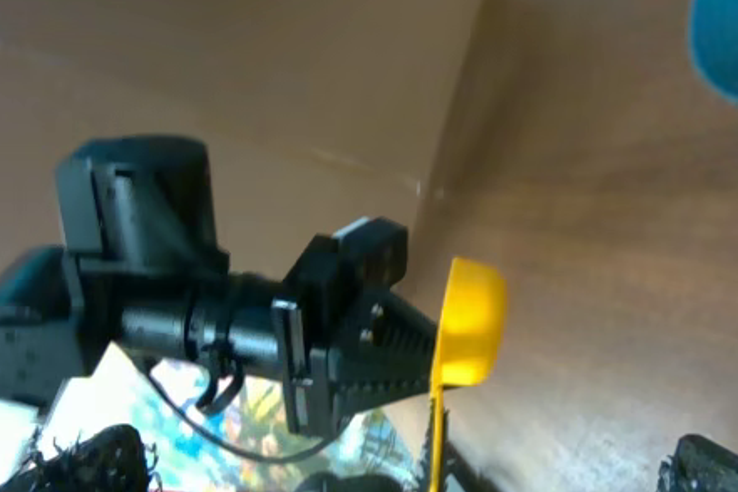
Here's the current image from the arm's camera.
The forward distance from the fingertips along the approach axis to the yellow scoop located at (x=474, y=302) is 149 mm.
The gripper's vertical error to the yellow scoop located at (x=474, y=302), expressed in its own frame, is 51 mm down.
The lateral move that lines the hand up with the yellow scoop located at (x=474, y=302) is 28 mm right.
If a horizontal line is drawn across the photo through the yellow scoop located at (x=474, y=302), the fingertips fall below it.
